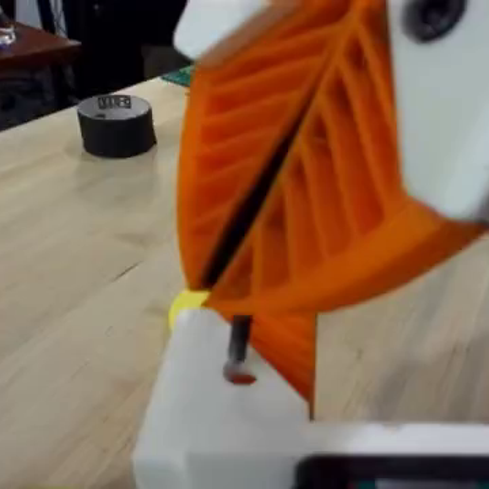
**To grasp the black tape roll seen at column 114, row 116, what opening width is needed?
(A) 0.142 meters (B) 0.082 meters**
B

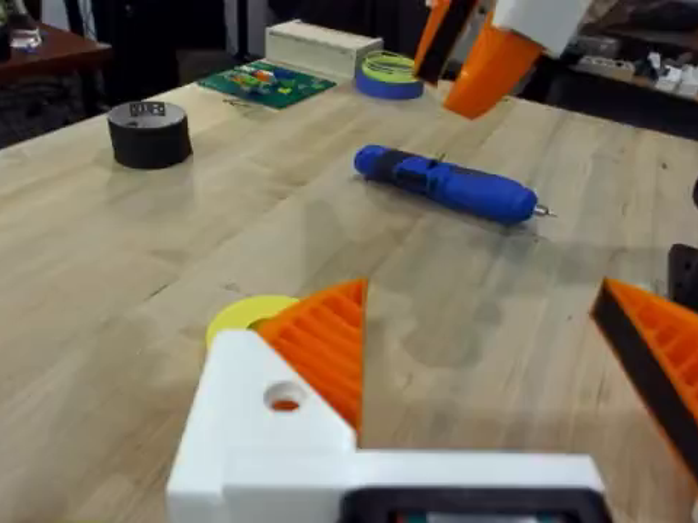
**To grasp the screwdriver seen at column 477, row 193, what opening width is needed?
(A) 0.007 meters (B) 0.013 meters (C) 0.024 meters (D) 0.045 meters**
D

